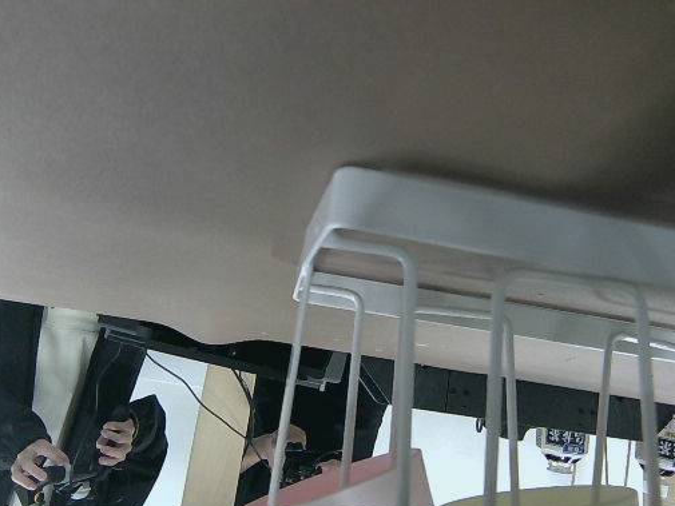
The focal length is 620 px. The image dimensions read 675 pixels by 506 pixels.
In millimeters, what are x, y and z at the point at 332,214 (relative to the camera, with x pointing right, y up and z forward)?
(-1, 9, 139)

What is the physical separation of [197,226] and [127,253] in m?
0.081

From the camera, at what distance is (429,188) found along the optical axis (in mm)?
141

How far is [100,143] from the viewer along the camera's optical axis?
15.1cm

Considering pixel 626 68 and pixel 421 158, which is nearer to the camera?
pixel 626 68

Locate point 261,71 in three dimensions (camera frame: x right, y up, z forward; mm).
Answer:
(-13, 31, 106)

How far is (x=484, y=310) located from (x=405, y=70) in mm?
179

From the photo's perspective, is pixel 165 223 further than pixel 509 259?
Yes

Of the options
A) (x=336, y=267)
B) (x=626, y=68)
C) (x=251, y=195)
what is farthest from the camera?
(x=336, y=267)

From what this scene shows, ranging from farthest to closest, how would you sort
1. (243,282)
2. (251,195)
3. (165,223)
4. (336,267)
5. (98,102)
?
(243,282) > (336,267) > (165,223) > (251,195) > (98,102)

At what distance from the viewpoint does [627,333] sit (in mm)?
251

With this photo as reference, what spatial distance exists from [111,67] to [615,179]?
10.1 centimetres

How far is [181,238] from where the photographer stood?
238 mm

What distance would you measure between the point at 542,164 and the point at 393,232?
0.034 metres

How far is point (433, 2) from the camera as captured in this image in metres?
0.081

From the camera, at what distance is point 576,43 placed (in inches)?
3.35

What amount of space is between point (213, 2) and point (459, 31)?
3.5 centimetres

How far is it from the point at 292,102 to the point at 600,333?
0.213 meters

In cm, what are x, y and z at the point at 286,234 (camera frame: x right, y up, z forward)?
(-1.7, 0.6, 21.1)

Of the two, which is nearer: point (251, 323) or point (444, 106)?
point (444, 106)

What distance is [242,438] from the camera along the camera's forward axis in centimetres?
117.4

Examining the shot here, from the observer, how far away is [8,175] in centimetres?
19.0

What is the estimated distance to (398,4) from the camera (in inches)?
3.27
